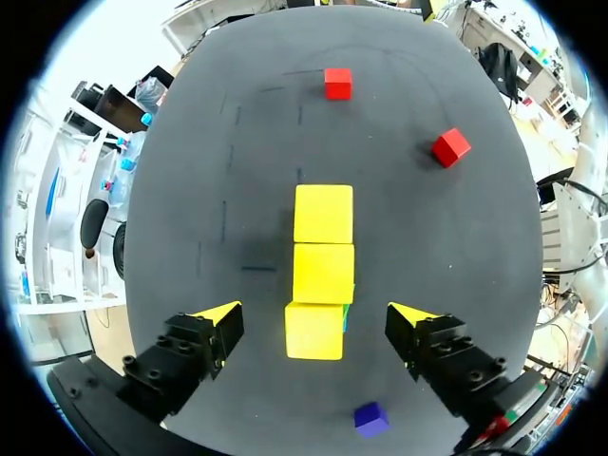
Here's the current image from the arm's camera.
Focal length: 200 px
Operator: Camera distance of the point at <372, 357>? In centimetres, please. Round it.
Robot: Somewhere near 17 centimetres.
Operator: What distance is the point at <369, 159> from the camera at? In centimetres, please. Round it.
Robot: The depth is 20 centimetres.
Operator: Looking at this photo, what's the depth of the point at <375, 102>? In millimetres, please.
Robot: Around 203 millimetres.
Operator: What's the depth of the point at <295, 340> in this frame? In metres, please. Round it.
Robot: Around 0.10 metres.
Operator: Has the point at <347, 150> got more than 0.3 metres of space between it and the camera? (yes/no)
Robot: no
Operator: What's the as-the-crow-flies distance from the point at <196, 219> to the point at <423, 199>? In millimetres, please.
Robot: Looks like 255 millimetres.
